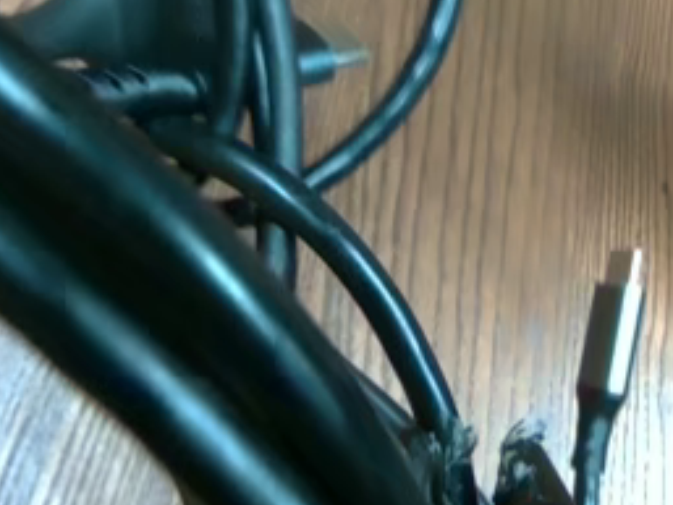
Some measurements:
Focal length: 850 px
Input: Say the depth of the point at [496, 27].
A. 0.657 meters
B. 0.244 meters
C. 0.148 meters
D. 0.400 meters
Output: D
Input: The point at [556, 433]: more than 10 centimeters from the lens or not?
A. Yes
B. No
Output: A
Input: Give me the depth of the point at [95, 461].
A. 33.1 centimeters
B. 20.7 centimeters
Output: A
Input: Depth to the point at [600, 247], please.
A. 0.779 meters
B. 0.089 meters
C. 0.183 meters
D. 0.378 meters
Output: D
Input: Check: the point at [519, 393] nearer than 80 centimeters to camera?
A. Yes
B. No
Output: A
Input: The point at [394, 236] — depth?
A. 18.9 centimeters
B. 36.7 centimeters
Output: B
